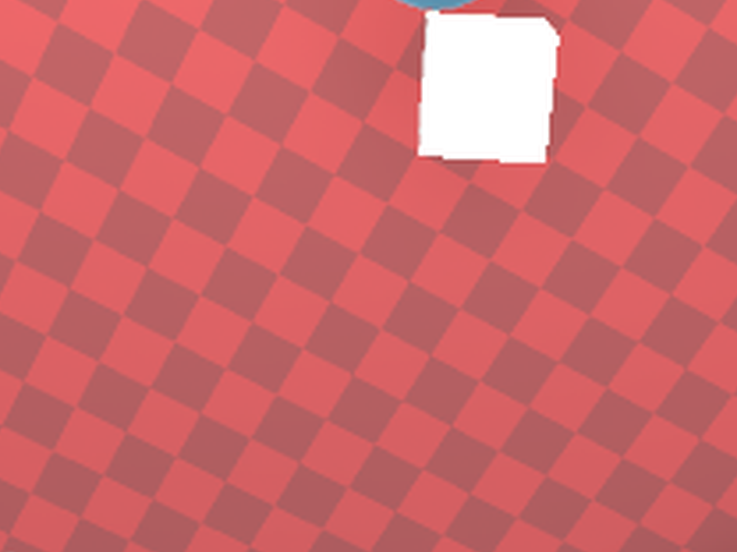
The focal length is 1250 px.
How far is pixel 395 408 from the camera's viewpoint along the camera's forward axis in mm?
396

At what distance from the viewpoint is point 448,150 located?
336 mm

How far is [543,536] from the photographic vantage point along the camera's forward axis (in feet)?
1.343

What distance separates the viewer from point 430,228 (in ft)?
1.239

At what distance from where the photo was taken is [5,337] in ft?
1.288

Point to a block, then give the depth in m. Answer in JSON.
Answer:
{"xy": [487, 86], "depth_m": 0.331}
